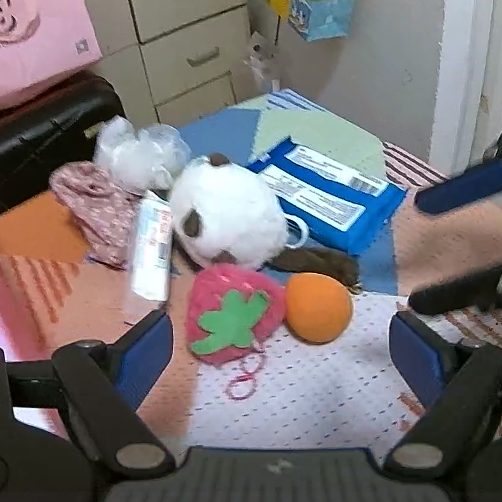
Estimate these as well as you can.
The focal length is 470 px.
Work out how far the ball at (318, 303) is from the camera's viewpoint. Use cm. approximately 27.4 centimetres
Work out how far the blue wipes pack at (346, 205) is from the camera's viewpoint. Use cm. approximately 35.3 centimetres
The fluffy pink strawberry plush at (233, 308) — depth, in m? approximately 0.269 metres
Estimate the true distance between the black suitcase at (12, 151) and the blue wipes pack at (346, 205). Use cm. approximately 71.1 centimetres
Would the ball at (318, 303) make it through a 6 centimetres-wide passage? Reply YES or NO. YES
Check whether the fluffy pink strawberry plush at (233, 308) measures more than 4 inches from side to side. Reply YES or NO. NO
